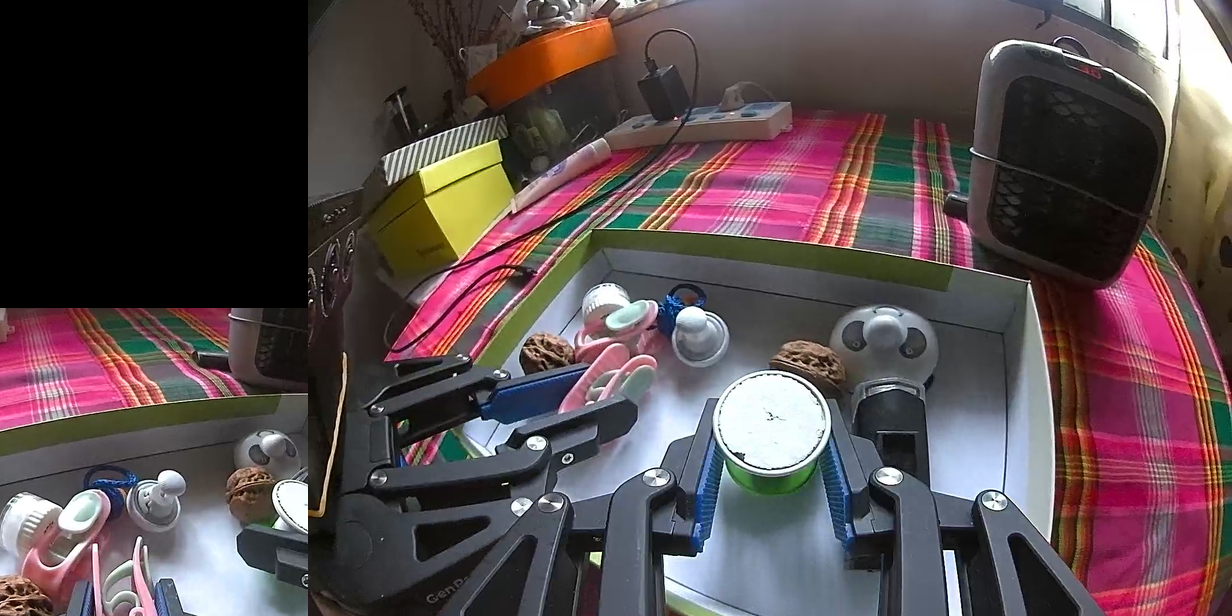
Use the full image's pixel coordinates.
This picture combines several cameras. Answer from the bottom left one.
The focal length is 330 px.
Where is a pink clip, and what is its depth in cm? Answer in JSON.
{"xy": [63, 544], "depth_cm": 12.6}
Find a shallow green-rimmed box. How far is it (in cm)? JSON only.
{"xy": [101, 420], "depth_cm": 16.2}
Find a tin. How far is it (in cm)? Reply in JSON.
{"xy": [305, 508], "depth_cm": 12.0}
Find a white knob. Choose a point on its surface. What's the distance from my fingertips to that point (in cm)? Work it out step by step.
Where the fingertips would meet: pixel (122, 591), depth ≈ 13.1 cm
White knob: pixel (154, 501), depth ≈ 14.2 cm
Ahead = object depth - fingertip depth = 14.2 - 13.1 = 1.1 cm
Right of the fingertips ≈ 1.4 cm
Down from the fingertips ≈ -3.6 cm
Total distance = √(ahead² + right² + down²) = √(1.1² + 1.4² + (-3.6)²) = 4.0 cm
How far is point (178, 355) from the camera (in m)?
0.294
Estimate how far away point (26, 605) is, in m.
0.101
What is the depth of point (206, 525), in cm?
15.9
